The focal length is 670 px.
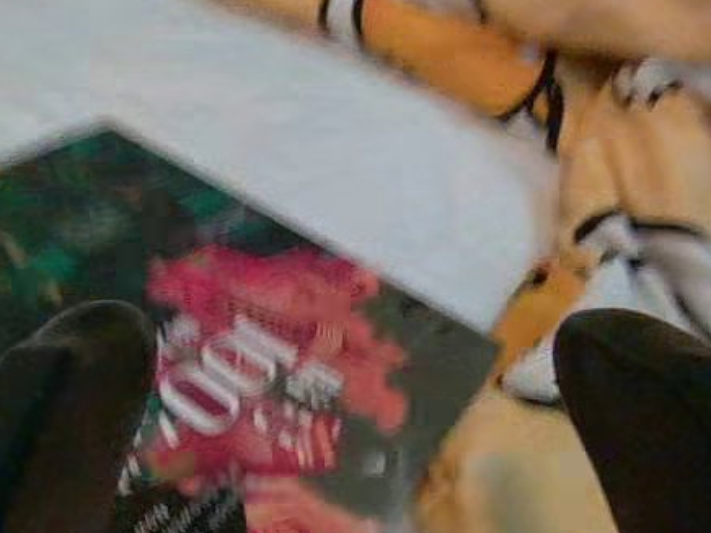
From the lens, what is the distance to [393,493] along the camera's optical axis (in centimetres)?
19.0

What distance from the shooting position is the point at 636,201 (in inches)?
11.40

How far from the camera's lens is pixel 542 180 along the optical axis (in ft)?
1.118

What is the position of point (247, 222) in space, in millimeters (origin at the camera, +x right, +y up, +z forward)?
(-43, 17, 263)

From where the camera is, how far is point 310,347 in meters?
0.222

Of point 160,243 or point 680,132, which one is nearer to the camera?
point 160,243

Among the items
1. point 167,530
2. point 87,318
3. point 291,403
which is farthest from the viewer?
point 291,403

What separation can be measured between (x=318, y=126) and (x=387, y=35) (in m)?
0.079

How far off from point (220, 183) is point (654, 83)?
0.213m

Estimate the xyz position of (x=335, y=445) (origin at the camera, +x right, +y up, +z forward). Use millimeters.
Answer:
(-6, -53, 196)

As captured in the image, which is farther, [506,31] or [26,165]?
[506,31]

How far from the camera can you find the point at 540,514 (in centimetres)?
18.5

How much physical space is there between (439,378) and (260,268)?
0.249 ft

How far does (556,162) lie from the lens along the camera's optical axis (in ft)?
1.148

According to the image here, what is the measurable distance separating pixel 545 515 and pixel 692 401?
127 mm

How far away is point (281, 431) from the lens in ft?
0.643

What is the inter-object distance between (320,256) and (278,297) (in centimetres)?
3.0

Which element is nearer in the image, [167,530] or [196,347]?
[167,530]

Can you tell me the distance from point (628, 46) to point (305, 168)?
169 mm

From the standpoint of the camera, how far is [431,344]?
0.235m

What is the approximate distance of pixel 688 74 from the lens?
32.6cm

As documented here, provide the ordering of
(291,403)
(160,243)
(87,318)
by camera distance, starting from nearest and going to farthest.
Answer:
1. (87,318)
2. (291,403)
3. (160,243)

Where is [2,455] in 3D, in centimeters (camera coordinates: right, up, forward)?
(-3.3, -1.8, 5.9)
